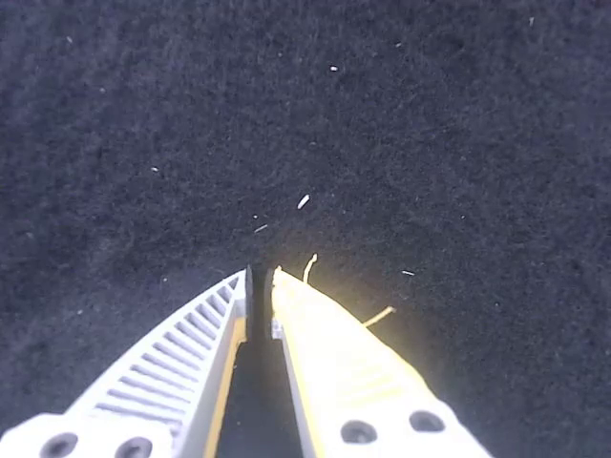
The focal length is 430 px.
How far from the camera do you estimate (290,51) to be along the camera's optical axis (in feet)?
0.391

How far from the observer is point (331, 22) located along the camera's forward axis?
13.6 cm

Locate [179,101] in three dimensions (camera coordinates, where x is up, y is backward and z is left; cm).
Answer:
(3.2, -11.6, 3.0)

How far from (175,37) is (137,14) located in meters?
0.022

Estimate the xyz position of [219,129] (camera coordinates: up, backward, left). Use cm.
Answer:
(2.6, -11.9, 2.1)

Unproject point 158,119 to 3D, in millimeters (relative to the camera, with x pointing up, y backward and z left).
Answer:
(27, -115, 36)

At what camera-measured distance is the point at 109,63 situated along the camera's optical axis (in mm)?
125

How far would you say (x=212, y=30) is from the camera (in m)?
0.122

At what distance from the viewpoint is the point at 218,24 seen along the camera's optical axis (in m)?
0.131

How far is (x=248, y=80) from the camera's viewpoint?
11.8 centimetres

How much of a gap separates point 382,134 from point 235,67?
45 millimetres

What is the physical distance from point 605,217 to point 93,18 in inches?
6.53

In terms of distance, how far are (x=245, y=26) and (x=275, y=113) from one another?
0.108 feet

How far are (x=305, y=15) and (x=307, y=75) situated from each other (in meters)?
0.028

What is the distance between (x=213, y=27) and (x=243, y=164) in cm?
3.9

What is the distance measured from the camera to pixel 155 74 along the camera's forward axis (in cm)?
11.4

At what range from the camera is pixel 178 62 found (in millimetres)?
114

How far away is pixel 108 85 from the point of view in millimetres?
126
